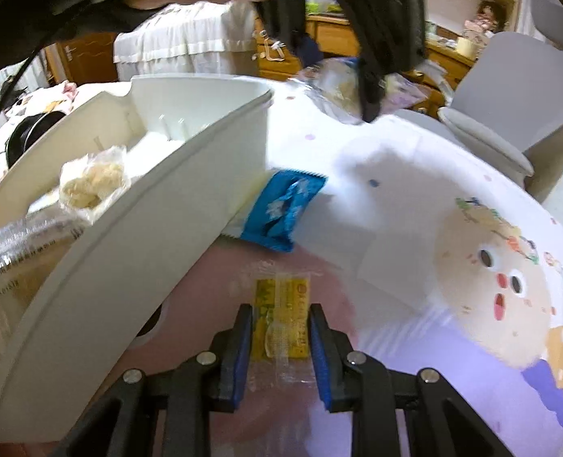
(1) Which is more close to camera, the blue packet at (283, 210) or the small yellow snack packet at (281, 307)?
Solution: The small yellow snack packet.
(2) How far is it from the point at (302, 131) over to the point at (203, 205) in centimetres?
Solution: 17.2 cm.
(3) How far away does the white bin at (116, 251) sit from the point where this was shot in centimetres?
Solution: 9.6 cm.
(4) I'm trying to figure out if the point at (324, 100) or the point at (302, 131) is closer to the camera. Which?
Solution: The point at (324, 100).
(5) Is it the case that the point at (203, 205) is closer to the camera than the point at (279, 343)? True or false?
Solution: False.
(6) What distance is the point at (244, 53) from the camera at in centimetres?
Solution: 111.1 cm.
